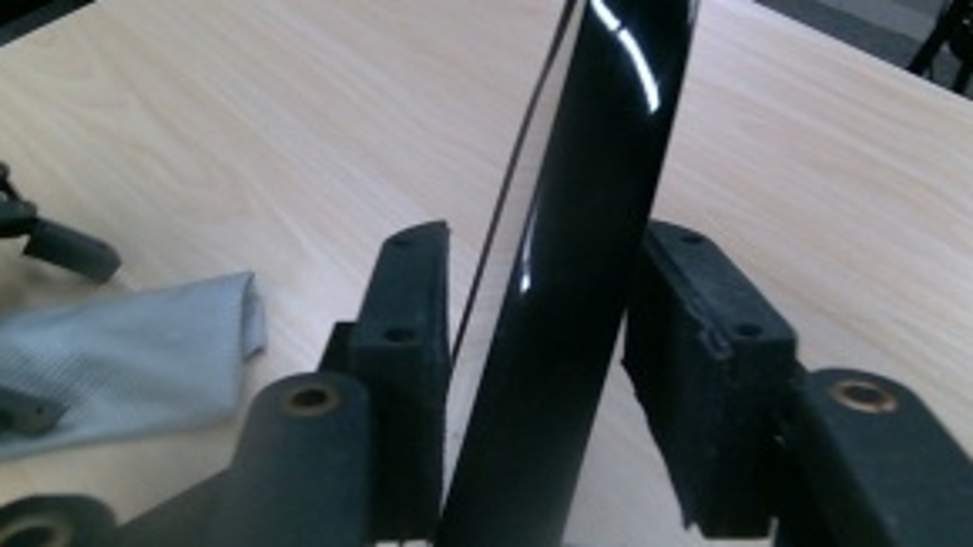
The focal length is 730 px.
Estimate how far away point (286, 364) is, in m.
0.330
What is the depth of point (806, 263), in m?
0.359
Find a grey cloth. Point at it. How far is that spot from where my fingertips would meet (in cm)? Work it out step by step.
Where the fingertips would meet: pixel (532, 280), depth ≈ 11.2 cm
Grey cloth: pixel (132, 357), depth ≈ 31.2 cm
Ahead = object depth − fingertip depth = 31.2 − 11.2 = 20.0 cm
Right of the fingertips ≈ -15.6 cm
Down from the fingertips ≈ 4.5 cm
Total distance = √(ahead² + right² + down²) = √(20.0² + (-15.6)² + 4.5²) = 25.8 cm
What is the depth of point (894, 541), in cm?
5.3
